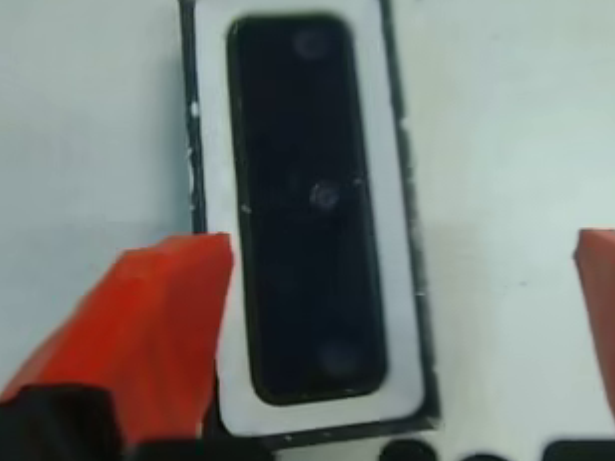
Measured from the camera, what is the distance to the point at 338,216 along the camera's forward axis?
0.447 ft

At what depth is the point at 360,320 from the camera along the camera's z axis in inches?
5.07

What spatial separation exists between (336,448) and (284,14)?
0.343 feet

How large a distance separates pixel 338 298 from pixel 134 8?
0.333 ft

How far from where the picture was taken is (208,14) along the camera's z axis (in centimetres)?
15.1

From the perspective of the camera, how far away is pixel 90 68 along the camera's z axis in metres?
0.17

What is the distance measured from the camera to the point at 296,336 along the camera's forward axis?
12.8 centimetres

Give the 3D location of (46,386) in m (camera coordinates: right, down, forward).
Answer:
(-0.032, 0.020, 0.079)

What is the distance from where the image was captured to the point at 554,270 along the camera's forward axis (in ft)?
0.49

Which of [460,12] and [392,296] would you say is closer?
[392,296]

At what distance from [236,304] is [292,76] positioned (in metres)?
0.06

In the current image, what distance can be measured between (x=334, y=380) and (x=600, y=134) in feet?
0.34

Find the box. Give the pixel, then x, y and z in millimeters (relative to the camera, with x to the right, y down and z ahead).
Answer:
(208,186), at (-21, -9, 139)

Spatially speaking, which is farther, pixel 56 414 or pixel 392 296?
pixel 392 296

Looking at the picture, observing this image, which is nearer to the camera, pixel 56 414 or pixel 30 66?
pixel 56 414

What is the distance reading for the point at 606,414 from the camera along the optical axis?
138 mm

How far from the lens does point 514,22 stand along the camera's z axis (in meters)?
0.17

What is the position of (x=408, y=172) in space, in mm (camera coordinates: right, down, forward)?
(23, -13, 138)
